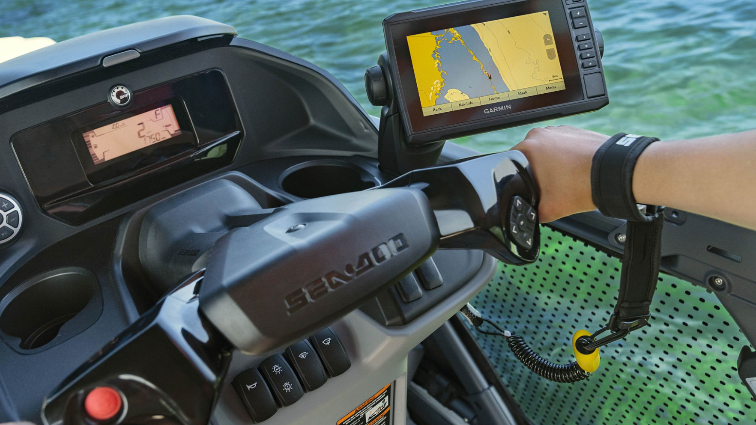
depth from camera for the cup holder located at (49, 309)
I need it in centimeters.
79.7
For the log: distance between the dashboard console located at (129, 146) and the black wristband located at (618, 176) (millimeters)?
501
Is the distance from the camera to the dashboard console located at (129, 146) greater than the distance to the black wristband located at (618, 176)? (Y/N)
Y
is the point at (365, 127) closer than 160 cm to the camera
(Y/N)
Y
